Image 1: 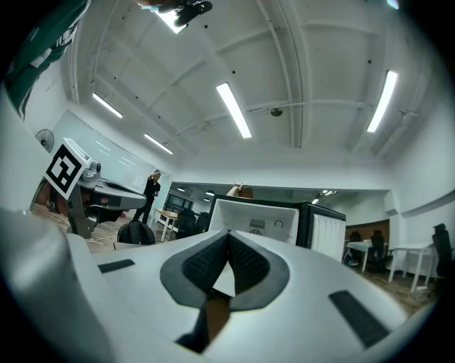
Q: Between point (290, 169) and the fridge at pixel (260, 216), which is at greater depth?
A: Point (290, 169)
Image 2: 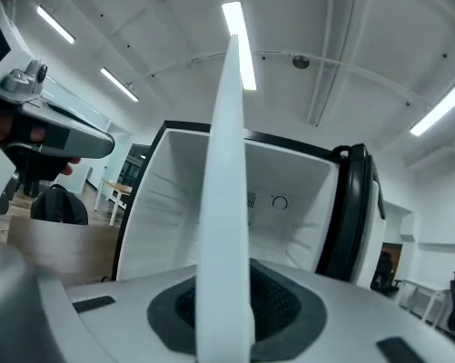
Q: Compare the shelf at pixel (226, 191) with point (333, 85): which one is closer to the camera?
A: The shelf at pixel (226, 191)
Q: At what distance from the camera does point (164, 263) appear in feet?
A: 1.2 feet
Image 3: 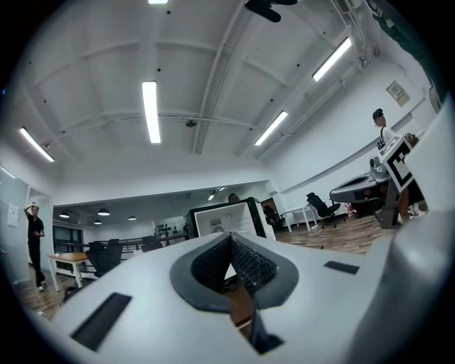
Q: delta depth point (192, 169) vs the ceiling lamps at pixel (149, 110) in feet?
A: 6.4 feet
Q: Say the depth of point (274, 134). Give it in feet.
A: 10.3 feet
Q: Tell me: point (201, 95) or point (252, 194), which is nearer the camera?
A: Point (201, 95)
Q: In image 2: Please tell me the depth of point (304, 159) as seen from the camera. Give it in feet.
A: 0.7 feet
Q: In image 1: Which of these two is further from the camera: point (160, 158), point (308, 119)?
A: Point (160, 158)
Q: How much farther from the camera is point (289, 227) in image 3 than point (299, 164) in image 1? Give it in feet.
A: 2.2 feet
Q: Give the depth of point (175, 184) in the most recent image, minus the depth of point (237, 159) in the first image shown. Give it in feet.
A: -2.3 feet
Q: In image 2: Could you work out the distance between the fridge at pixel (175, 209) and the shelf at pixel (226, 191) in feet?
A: 1.3 feet
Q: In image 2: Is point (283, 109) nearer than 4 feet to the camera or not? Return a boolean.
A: False
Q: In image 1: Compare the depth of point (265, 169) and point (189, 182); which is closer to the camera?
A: Point (265, 169)
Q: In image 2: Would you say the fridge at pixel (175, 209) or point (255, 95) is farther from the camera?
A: Point (255, 95)
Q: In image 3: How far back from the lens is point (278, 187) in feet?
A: 12.9 feet
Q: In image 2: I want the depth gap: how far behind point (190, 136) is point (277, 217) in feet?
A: 0.3 feet
